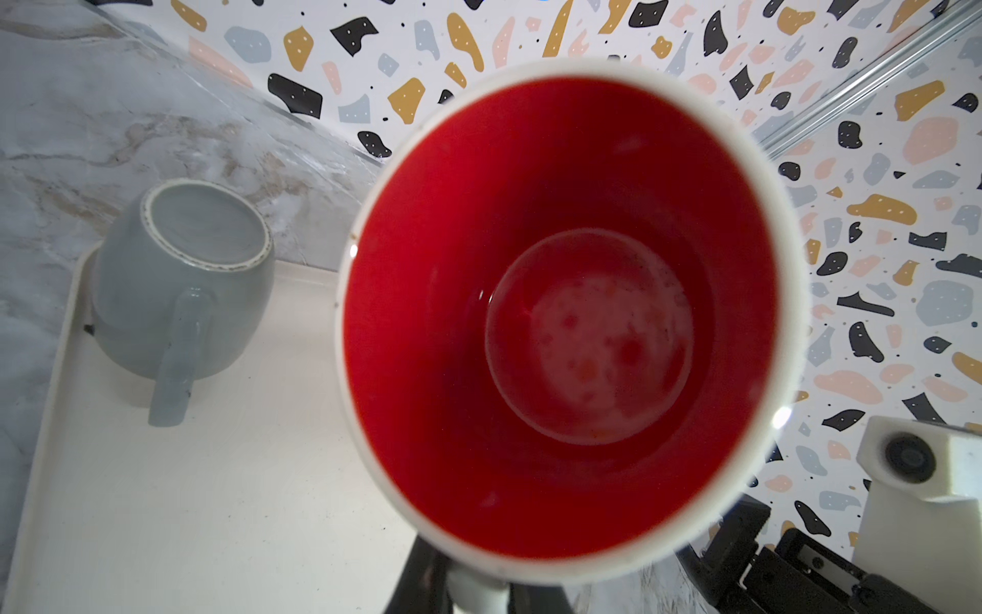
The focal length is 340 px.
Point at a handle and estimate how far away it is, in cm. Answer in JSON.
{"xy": [192, 308], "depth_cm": 16.4}
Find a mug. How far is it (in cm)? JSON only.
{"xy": [185, 261], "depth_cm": 15.5}
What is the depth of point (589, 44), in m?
0.423
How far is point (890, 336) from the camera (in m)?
0.509
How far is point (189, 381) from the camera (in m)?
0.177
